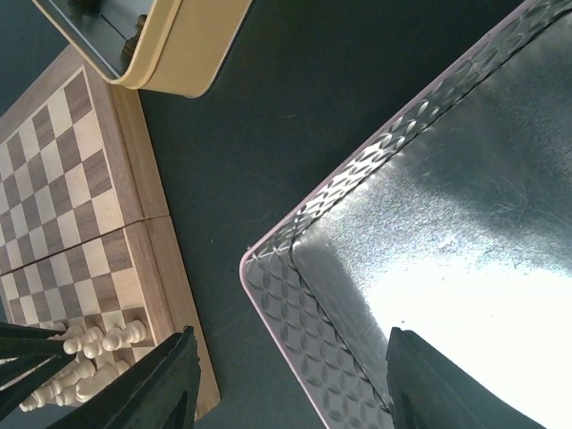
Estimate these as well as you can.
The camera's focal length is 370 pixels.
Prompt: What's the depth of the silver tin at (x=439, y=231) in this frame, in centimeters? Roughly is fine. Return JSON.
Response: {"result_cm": 17}

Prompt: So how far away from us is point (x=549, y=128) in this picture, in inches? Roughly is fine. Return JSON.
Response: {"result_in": 6}

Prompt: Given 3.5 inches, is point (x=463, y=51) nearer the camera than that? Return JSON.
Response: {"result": false}

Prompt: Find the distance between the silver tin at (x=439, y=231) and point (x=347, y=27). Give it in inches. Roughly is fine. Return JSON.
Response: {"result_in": 4}

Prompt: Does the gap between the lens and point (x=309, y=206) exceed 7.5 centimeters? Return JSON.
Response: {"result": true}

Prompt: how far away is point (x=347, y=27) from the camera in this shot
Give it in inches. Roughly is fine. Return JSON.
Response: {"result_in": 7}

